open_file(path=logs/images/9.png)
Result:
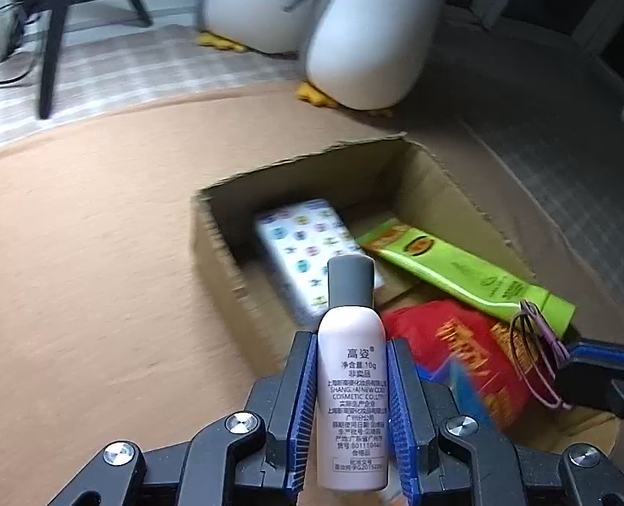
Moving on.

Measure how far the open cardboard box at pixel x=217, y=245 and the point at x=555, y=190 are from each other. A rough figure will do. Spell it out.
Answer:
forty-nine centimetres
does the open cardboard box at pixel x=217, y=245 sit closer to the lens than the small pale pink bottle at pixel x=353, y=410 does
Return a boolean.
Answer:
false
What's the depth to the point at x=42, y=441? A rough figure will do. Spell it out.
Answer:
nineteen centimetres
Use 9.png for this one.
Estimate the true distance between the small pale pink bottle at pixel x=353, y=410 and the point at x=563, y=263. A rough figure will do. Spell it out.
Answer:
forty-two centimetres
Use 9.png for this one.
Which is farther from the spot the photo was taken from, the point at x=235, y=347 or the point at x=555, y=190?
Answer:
the point at x=555, y=190
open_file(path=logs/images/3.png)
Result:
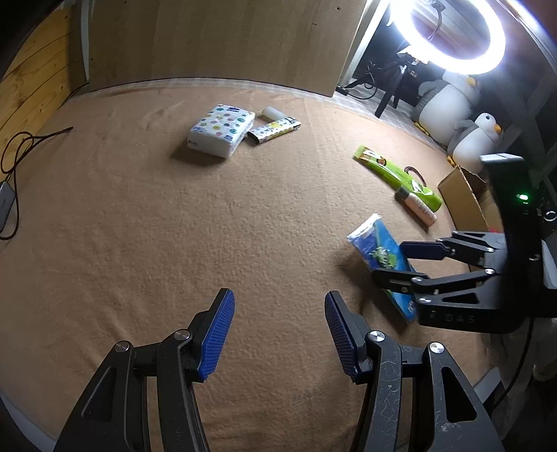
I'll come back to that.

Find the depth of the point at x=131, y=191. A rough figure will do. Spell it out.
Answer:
twenty centimetres
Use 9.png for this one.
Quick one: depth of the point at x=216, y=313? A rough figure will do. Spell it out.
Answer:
twenty-eight centimetres
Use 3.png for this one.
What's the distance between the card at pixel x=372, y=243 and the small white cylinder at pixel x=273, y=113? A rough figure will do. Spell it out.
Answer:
twenty-five centimetres
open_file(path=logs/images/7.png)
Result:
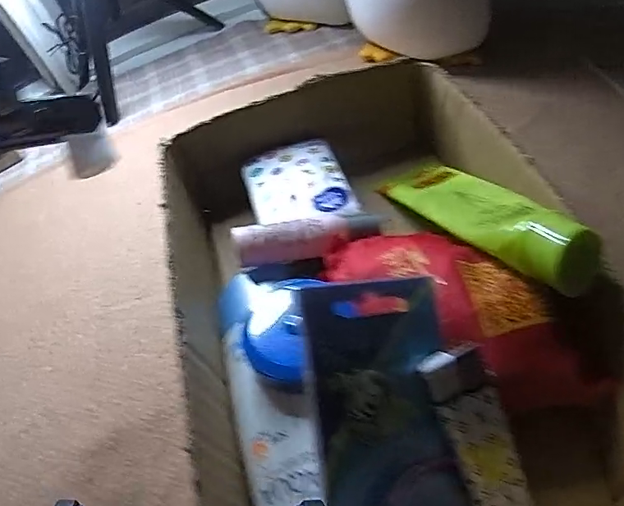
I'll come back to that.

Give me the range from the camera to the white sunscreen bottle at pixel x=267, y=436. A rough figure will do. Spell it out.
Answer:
twenty centimetres
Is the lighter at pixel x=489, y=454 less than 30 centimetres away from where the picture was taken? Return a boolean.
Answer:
true
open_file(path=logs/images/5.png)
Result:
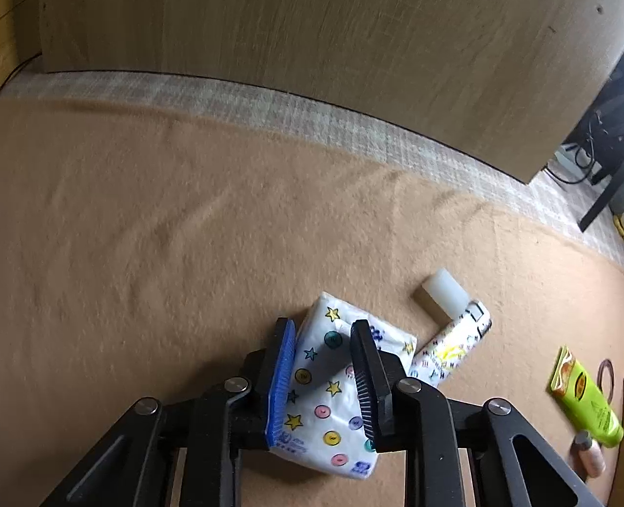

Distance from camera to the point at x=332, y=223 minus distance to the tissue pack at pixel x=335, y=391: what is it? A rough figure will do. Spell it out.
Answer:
seven centimetres
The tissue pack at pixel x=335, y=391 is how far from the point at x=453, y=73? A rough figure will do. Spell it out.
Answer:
twenty-seven centimetres
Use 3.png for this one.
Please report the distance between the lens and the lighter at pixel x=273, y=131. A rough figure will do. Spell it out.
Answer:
twenty-eight centimetres
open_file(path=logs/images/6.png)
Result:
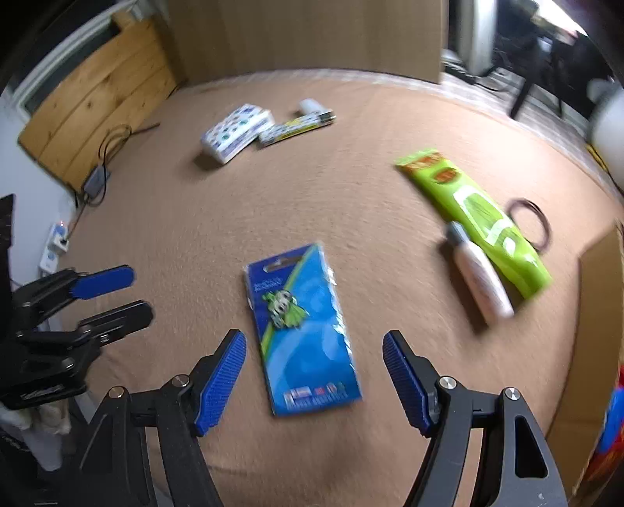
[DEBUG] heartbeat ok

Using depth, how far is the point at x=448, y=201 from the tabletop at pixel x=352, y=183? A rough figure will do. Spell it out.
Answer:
eight centimetres
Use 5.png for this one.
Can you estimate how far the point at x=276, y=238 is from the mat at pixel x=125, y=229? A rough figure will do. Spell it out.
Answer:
ten centimetres
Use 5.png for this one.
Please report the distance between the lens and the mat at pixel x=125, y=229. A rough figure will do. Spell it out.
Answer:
seventeen centimetres
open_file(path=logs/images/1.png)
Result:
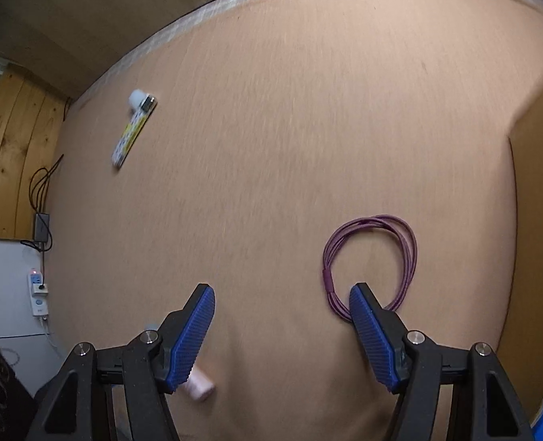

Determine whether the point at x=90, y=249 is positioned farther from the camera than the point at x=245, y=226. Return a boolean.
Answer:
true
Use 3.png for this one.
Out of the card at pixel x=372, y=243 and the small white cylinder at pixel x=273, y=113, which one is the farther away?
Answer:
the small white cylinder
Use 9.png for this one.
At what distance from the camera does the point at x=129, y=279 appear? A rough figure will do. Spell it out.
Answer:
twenty-seven centimetres
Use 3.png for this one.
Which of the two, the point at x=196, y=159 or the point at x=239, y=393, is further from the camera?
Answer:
the point at x=196, y=159
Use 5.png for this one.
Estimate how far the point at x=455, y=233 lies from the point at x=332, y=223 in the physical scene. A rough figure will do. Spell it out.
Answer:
eleven centimetres
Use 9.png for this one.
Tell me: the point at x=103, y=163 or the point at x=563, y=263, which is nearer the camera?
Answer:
the point at x=103, y=163
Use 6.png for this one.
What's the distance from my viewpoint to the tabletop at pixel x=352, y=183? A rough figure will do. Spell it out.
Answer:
twenty centimetres
